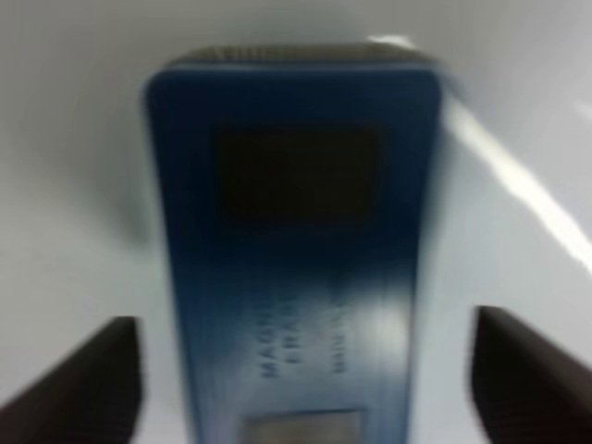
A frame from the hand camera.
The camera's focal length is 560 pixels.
<question>How long would a straight line from the blurred board eraser at pixel (297,231) to the spot at (54,289) be?</question>
<answer>6.9 cm</answer>
<question>the depth at the blurred board eraser at pixel (297,231)?</question>
<answer>11.2 cm</answer>
<question>Hey, which is nearer the camera, the spot at (54,289) or the spot at (315,254)?</question>
<answer>the spot at (315,254)</answer>
